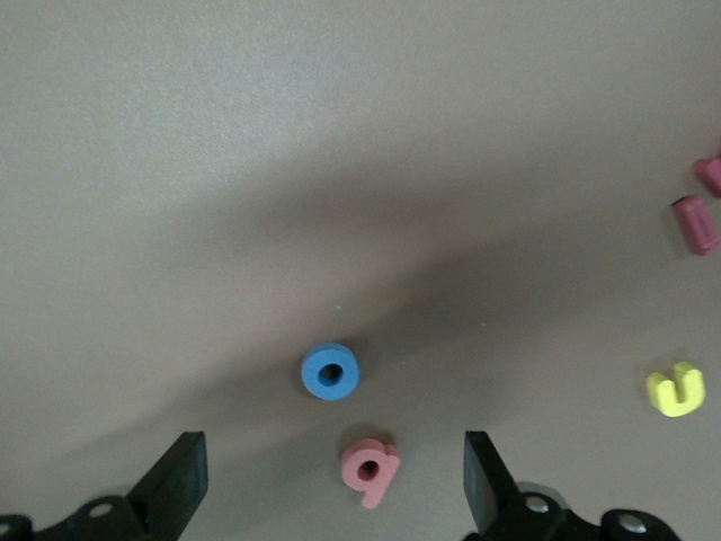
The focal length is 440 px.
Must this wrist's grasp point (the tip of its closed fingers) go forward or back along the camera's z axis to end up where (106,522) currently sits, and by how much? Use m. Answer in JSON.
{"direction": "back", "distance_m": 0.066}

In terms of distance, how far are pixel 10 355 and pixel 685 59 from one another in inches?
12.04

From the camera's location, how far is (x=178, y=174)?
170mm

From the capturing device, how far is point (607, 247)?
0.650 ft

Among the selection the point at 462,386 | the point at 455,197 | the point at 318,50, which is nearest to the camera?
the point at 318,50

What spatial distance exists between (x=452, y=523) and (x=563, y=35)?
23.6 cm

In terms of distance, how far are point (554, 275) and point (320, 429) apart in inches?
5.15

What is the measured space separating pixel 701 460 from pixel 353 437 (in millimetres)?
193

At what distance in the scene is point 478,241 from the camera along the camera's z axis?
19.1 cm

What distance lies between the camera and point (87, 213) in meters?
0.17

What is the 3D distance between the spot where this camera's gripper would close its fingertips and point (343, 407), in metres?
0.04

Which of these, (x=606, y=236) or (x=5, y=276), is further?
(x=606, y=236)

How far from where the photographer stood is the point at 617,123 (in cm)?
18.3

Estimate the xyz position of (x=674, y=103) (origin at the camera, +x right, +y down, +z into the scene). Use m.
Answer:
(0.131, -0.073, 0.183)

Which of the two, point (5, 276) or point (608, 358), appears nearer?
point (5, 276)

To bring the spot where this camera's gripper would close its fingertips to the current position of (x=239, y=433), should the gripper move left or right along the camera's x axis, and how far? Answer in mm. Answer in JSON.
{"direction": "left", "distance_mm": 48}

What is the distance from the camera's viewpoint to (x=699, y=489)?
242 mm

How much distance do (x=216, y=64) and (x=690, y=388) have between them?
0.26 meters

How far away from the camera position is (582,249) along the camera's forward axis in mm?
197

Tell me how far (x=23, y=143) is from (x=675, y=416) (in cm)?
31.5

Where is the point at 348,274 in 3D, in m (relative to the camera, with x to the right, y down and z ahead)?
(-0.007, 0.000, 0.188)

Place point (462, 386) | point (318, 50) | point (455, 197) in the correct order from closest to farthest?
point (318, 50) → point (455, 197) → point (462, 386)

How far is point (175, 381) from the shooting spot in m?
0.19

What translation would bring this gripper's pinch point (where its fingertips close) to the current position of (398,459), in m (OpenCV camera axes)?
(0.027, 0.026, 0.044)

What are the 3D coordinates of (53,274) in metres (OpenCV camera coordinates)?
(-0.125, 0.000, 0.174)

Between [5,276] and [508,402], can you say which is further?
[508,402]

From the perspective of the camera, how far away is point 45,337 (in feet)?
0.59
